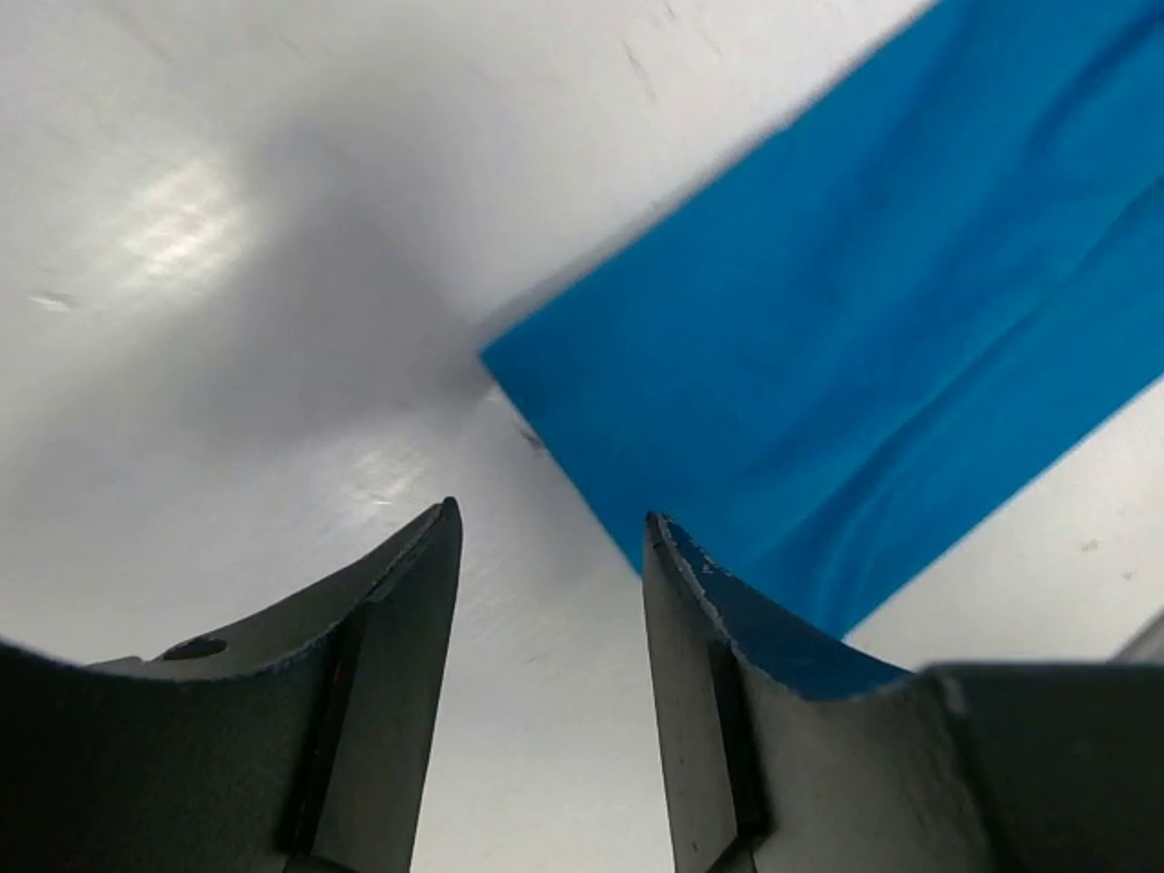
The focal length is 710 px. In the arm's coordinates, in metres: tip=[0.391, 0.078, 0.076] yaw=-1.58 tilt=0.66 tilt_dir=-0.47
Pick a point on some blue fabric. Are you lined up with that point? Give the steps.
Blue fabric: at (906, 301)
Spot straight below the gripper: (486, 434)
Offset right in the image ≈ 0.141 m
Offset up in the image ≈ 0.036 m
Image right, in the arm's axes = (cos(yaw), sin(yaw)) = (cos(-1.58), sin(-1.58)) = (-0.009, -1.000)
Image up, in the arm's axes = (-sin(yaw), cos(yaw)) = (1.000, -0.009)
Move = offset right * image right + offset up * image up = 0.141 * (-0.009, -1.000) + 0.036 * (1.000, -0.009) = (0.035, -0.141) m
Target = tip + move = (0.391, 0.078) + (0.035, -0.141) = (0.426, -0.063) m
Length of the move = sqrt(0.035^2 + (-0.141)^2) = 0.145 m
Lined up (within 0.02 m)? 0.145 >= 0.02, so no
